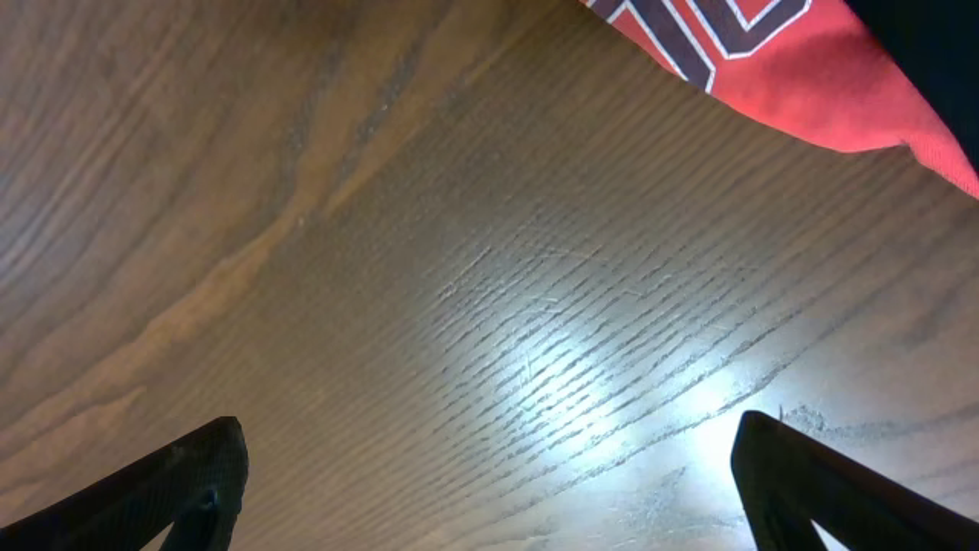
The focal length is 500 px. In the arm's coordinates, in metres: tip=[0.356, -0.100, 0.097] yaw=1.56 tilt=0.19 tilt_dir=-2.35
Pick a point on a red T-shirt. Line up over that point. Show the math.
Red T-shirt: at (783, 55)
Where the gripper would land: (523, 281)
Offset right in the picture ≈ 0.079 m
Offset up in the picture ≈ 0.082 m
Picture right, in the arm's axes = (cos(yaw), sin(yaw)) = (cos(1.56), sin(1.56)) = (0.011, 1.000)
Picture up, in the arm's axes = (-sin(yaw), cos(yaw)) = (-1.000, 0.011)
Move = offset right * picture right + offset up * picture up = 0.079 * (0.011, 1.000) + 0.082 * (-1.000, 0.011) = (-0.081, 0.080) m
Target = tip + move = (0.356, -0.100) + (-0.081, 0.080) = (0.275, -0.020) m
Length of the move = sqrt((-0.081)^2 + 0.080^2) = 0.114 m
Lined up already (within 0.02 m)? 0.114 >= 0.02, so no
